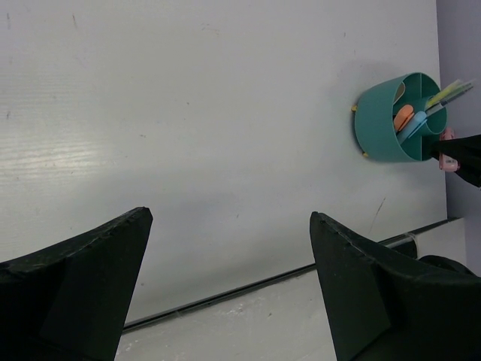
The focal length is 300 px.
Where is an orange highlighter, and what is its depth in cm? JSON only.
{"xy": [404, 114], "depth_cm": 43.5}
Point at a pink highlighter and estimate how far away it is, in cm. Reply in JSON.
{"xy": [448, 165], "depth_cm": 45.6}
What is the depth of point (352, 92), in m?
0.545
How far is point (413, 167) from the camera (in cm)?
63.2
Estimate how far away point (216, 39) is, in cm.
42.4
